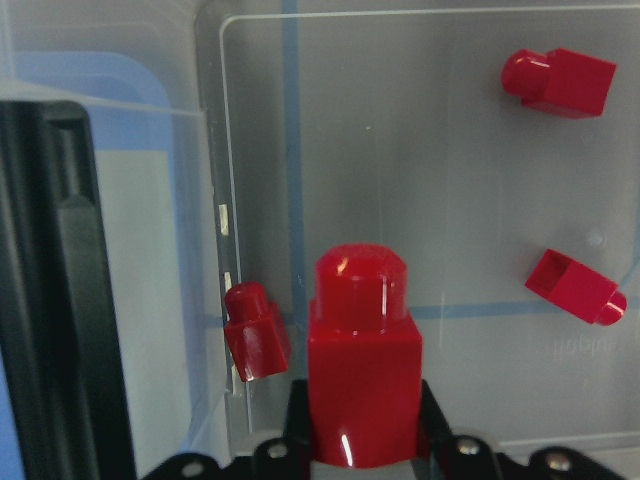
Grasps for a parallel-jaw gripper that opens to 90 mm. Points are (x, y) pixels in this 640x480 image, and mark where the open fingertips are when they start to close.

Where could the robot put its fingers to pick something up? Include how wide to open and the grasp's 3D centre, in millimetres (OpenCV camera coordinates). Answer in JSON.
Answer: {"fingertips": [[530, 125], [558, 41]], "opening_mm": 54, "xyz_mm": [141, -100, 294]}

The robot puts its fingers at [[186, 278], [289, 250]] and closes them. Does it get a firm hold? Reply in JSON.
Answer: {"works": false, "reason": "slips"}

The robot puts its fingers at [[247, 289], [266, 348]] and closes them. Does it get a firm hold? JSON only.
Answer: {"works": false, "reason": "too_narrow"}

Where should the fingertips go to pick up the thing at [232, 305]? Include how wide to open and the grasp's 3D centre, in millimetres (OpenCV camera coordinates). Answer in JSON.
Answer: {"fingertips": [[217, 330], [295, 307]], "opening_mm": 55, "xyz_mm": [-45, 52, 314]}

